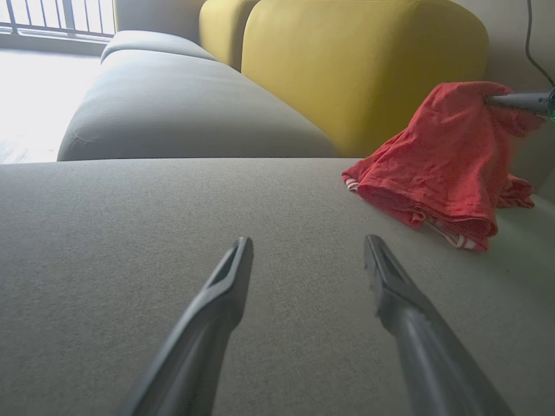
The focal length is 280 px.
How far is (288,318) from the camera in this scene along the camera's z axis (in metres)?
0.179

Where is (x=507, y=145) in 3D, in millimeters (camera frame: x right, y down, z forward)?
(258, -72, 290)

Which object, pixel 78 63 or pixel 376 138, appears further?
pixel 78 63

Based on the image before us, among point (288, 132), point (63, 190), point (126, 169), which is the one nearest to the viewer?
point (63, 190)

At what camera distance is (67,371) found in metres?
0.140

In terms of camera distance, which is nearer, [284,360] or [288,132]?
[284,360]

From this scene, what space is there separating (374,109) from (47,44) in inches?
140.86

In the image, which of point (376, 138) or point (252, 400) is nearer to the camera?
point (252, 400)

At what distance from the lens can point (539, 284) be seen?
245 millimetres

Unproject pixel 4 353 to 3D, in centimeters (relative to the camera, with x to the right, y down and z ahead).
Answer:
(-13.7, 7.3, 14.3)

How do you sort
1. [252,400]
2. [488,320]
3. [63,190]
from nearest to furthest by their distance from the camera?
[252,400] → [488,320] → [63,190]

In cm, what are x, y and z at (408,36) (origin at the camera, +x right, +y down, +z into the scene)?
(27.4, -36.2, 57.1)

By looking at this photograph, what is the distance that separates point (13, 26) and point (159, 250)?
4023mm

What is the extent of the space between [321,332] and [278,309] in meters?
0.031

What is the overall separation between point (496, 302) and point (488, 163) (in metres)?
0.148

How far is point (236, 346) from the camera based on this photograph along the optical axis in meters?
0.160

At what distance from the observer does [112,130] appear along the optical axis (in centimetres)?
51.4

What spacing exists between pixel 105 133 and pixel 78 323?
0.437 m

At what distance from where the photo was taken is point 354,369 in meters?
0.157

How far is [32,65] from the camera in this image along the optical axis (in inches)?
91.35

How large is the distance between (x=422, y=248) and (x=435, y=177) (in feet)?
0.272

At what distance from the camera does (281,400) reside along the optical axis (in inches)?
5.49

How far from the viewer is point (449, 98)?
297 millimetres
